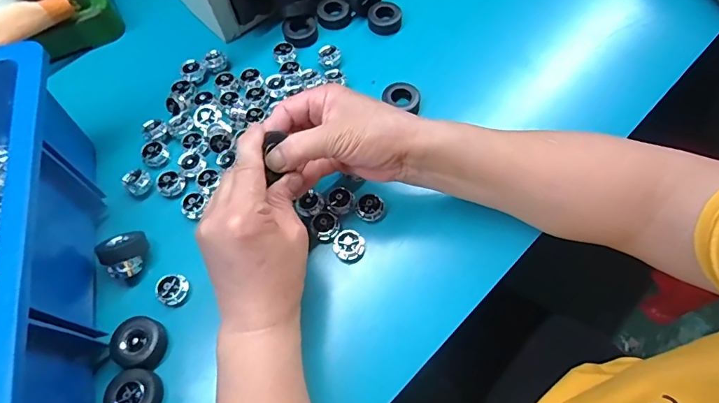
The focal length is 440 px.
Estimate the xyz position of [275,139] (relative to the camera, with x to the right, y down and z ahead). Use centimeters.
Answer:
(-6.1, -4.5, 32.3)

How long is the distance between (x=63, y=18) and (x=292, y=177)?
0.345 metres

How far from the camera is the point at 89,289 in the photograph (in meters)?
0.367

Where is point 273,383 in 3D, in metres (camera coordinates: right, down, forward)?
(-0.054, 0.116, 0.278)

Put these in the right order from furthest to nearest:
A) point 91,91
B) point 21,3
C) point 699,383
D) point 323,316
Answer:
point 91,91, point 21,3, point 323,316, point 699,383

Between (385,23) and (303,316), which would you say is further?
(385,23)

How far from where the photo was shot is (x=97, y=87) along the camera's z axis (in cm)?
49.4

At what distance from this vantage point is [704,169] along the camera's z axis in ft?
1.057

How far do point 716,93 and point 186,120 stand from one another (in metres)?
0.701

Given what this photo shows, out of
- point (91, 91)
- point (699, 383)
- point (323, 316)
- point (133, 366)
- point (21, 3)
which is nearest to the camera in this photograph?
point (699, 383)

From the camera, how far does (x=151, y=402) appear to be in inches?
12.74

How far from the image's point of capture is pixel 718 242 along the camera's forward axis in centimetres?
27.3

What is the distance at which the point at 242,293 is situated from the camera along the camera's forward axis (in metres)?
0.278

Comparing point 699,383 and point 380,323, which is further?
point 380,323

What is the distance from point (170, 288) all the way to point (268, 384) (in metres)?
0.136

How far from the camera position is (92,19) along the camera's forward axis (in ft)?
1.579

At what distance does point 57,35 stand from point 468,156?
0.452 meters

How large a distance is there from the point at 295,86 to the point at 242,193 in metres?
0.205

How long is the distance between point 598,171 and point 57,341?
39.4 centimetres

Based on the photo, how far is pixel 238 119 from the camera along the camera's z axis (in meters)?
0.428

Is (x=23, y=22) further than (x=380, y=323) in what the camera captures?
Yes

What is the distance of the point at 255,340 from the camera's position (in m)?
0.280

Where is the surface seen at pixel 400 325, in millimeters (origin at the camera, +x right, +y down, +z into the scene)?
(36, 109, 384)
